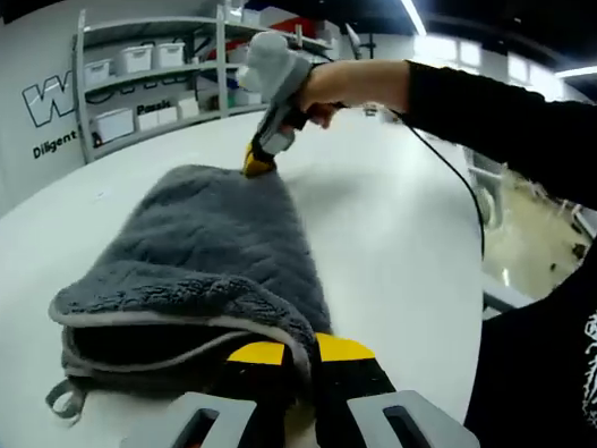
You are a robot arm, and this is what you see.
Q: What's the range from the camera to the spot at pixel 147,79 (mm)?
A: I'd estimate 1769 millimetres.
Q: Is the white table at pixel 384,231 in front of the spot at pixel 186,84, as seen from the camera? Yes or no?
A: yes
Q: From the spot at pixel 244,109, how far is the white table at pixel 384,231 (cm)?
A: Around 282.4 centimetres, point to point.
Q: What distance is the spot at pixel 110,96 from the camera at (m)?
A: It's 1.592 metres away.
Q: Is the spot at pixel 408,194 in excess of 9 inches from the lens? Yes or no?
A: yes
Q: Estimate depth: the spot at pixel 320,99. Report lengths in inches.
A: Depth: 9.5 inches.
